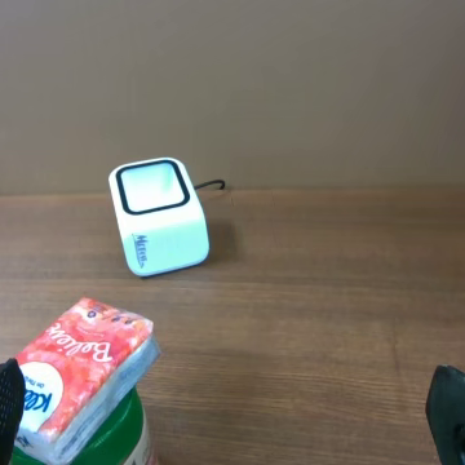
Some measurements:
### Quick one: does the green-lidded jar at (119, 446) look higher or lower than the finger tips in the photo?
The green-lidded jar at (119, 446) is lower in the photo.

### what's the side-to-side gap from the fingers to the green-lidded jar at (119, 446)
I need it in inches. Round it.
It comes to 2 in to the left.

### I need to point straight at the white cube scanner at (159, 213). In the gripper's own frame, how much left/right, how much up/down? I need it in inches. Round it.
Move 3 in to the left and 4 in down.

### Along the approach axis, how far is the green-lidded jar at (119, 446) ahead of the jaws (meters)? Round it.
Around 0.06 m forward.

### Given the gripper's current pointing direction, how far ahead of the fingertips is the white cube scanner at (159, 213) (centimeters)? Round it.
About 33 cm.

